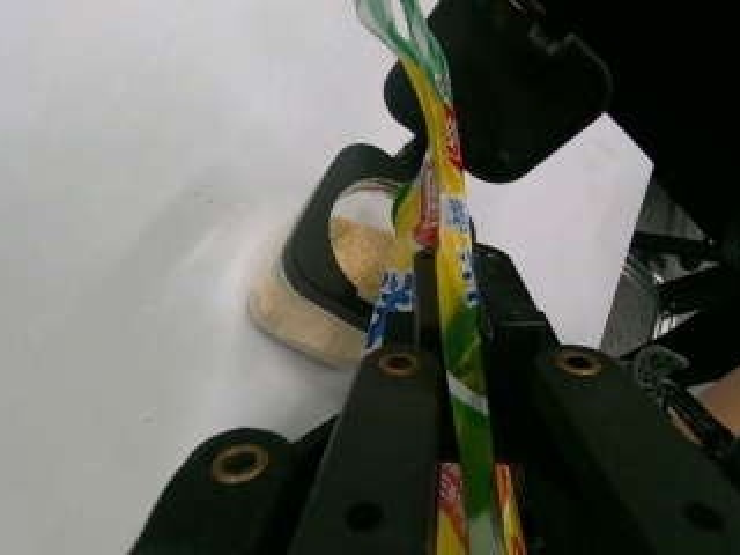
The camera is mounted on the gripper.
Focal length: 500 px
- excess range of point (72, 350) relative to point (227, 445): 16.1 cm.
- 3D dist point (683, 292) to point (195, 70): 148.9 cm.
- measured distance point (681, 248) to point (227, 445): 153.0 cm.
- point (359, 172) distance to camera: 21.3 cm.
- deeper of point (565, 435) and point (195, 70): Point (195, 70).
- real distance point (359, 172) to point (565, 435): 16.6 cm.
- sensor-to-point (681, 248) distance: 131.5 cm.
